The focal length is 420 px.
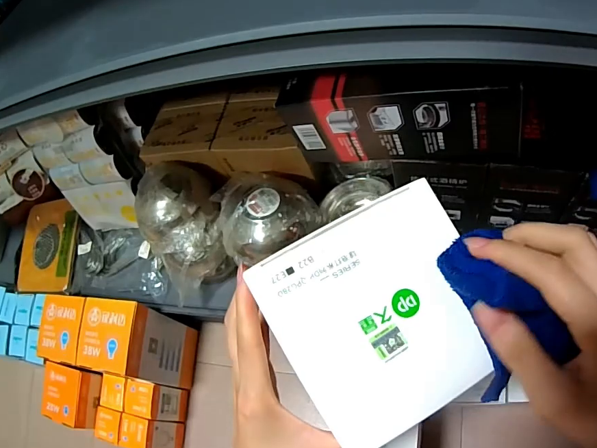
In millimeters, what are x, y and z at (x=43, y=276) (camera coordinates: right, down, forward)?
(-531, 100, 750)

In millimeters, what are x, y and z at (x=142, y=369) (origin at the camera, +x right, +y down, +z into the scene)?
(-262, 230, 627)

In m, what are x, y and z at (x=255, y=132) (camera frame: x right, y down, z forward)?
(-0.059, -0.120, 0.554)

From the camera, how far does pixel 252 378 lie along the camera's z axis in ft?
0.750

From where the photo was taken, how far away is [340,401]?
0.181 metres

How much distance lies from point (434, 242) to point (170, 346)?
605 mm

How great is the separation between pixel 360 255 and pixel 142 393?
60.2 cm

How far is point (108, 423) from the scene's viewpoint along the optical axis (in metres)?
0.631

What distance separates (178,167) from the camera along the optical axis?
0.577m

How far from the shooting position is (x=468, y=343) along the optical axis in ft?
0.610

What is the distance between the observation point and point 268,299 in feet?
0.635

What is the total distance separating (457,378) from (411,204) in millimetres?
89

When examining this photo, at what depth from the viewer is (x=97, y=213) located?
2.317 ft

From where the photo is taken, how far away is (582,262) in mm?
152

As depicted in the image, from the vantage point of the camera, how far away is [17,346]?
681 millimetres
